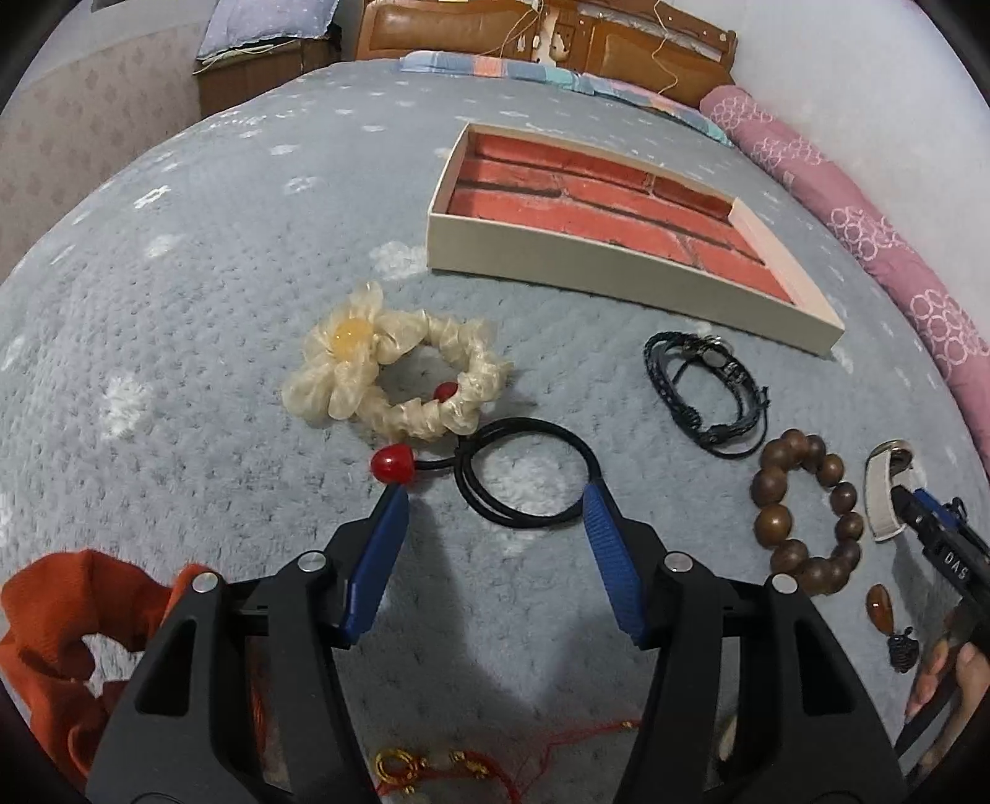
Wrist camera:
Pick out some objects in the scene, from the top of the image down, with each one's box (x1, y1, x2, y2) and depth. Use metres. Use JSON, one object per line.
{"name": "shallow cardboard box", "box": [426, 123, 844, 356], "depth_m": 0.191}
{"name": "cream flower scrunchie", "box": [282, 282, 512, 440], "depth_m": 0.138}
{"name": "black braided bracelet", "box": [644, 331, 769, 460], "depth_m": 0.194}
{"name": "black hair tie", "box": [415, 417, 601, 529], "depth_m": 0.128}

